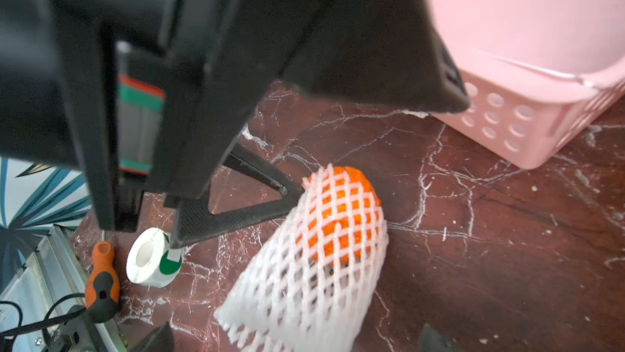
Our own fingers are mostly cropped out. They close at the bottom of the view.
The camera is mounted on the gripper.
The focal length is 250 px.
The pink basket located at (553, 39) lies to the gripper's right.
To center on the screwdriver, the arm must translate left.
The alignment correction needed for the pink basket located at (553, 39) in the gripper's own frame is 19 cm right and 10 cm up.
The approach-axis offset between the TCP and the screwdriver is 14 cm.
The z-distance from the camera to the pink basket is 19 cm.
